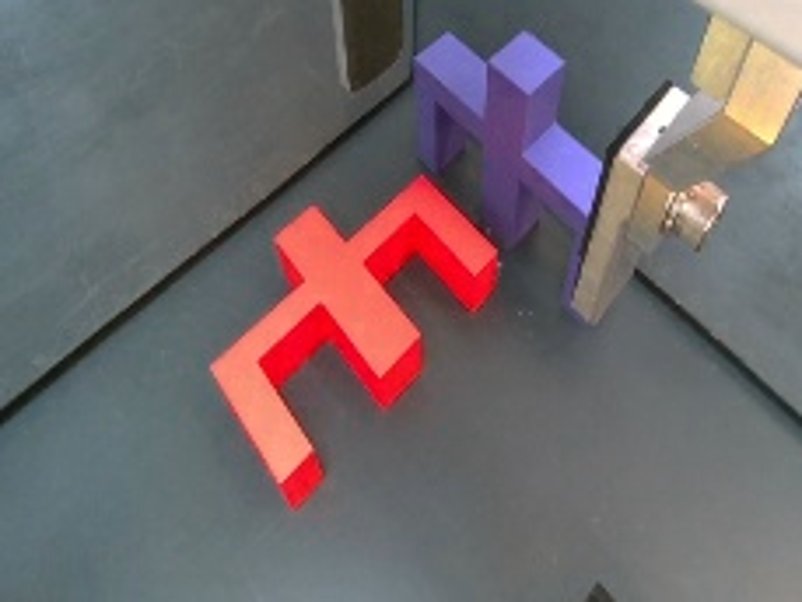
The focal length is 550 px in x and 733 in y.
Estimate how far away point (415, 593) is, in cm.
27.0
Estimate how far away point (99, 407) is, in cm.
31.4
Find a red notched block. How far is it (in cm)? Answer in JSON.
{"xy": [341, 299], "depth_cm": 31.4}
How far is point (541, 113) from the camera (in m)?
0.31
